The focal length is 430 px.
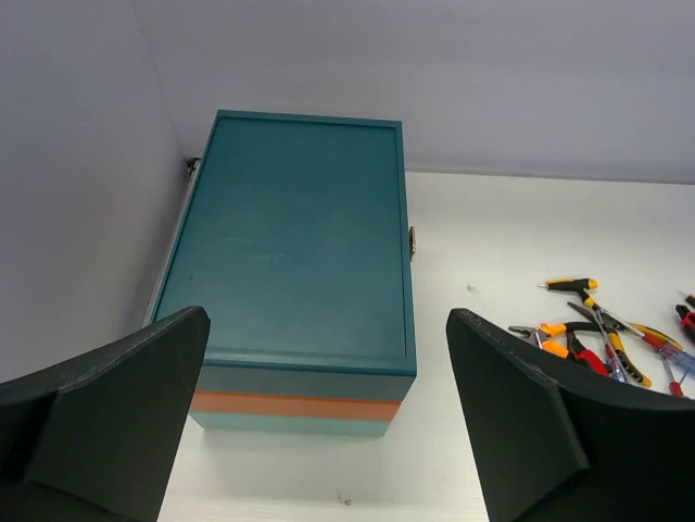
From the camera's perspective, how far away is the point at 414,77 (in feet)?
2.206

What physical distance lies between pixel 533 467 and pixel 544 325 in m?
0.599

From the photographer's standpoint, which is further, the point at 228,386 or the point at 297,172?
the point at 297,172

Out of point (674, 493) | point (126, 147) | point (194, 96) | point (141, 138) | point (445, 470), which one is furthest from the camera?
point (194, 96)

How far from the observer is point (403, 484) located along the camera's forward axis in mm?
510

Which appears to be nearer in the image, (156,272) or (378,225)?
(378,225)

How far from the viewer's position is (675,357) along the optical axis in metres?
0.604

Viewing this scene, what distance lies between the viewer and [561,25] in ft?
1.967

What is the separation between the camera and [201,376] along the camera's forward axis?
1.210 feet

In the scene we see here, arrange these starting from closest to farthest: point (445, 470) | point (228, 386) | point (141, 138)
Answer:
point (228, 386) → point (445, 470) → point (141, 138)

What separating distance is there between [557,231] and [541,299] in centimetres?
15.3

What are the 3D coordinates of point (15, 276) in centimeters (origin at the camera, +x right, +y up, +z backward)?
(-32.3, -0.9, -41.3)

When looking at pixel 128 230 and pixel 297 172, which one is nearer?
pixel 297 172

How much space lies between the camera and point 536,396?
8.3 cm

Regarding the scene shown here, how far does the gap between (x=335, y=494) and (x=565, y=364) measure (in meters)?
0.481

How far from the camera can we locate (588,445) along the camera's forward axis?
0.218 ft

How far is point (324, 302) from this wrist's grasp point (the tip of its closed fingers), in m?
0.236

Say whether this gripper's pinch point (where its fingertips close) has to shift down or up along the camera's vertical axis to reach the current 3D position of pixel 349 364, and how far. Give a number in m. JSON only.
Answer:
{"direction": "down", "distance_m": 0.063}

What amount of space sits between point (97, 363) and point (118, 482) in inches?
1.04

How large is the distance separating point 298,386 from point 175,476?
248 mm

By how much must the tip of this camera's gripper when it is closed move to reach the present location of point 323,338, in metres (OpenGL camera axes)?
(-0.012, -0.044, -0.215)

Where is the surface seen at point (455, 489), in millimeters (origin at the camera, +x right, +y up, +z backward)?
(136, -268, -508)

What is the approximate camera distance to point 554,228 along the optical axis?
740 mm

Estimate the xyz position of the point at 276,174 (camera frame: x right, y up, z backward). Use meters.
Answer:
(-0.074, 0.103, -0.471)

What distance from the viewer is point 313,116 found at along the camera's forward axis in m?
0.526

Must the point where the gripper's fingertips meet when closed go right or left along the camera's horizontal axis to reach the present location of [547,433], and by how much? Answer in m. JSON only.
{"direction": "right", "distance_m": 0.044}

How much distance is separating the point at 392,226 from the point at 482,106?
0.404 metres
